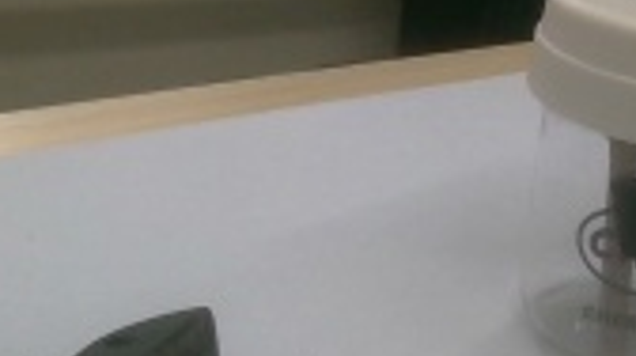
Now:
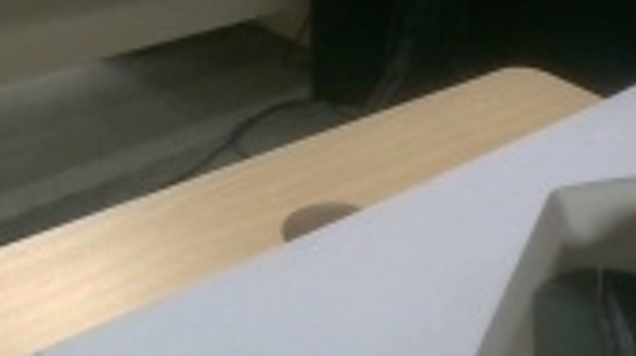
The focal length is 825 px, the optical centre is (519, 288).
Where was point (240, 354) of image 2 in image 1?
[409, 128]
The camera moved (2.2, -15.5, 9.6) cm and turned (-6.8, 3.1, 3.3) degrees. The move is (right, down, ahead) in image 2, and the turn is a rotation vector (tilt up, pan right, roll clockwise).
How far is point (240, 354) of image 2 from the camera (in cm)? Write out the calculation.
Match in image 1: (409, 128)
Lens distortion: small
With the camera's turn undone = (409, 128) rotated by (6.8, -3.1, -3.3) degrees = (347, 30)
Shift in y = 30 − 354 = -324 px
Pixels from centre = 30 − 288 = -258 px
Depth = (focal length × move down − pixels from centre × move ahead) / shift = (825 × (-15.5) − (-258) × 9.6) / (-324) = (-12787.5 − (-2476.8)) / (-324) = -10310.7 / (-324) = 31.8 cm
